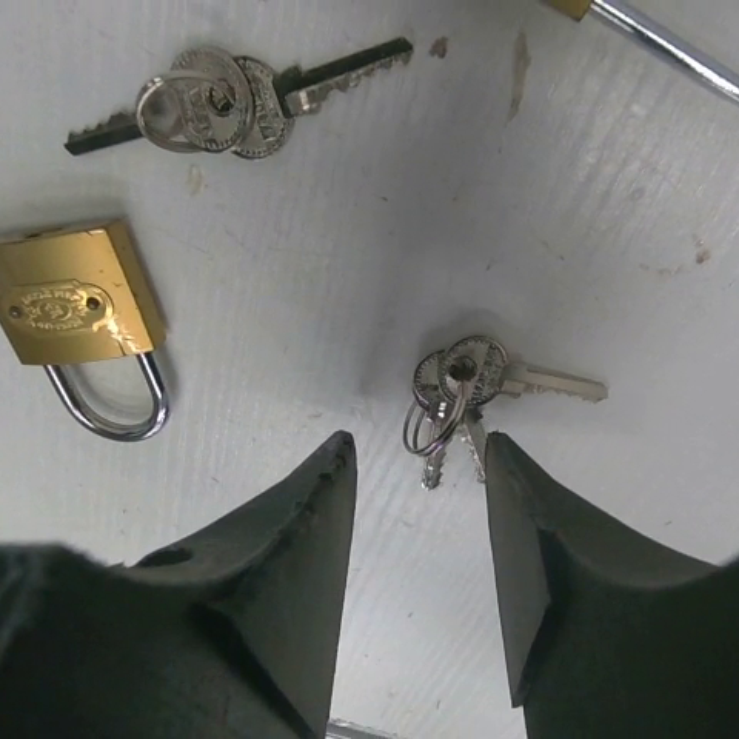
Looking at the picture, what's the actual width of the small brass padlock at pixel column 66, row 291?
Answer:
1.5 inches
